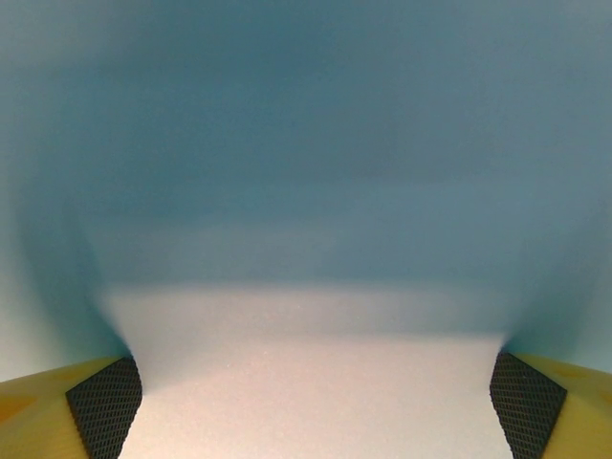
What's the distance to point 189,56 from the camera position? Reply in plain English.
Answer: Looking through the camera, point 189,56 is about 63 mm away.
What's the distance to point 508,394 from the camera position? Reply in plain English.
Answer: Looking through the camera, point 508,394 is about 86 mm away.
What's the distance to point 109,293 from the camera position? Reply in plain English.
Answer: Looking through the camera, point 109,293 is about 83 mm away.
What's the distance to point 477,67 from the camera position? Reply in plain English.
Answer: Looking through the camera, point 477,67 is about 64 mm away.
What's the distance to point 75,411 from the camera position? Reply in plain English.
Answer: Looking through the camera, point 75,411 is about 71 mm away.
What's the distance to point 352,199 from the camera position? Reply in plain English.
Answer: Looking through the camera, point 352,199 is about 74 mm away.
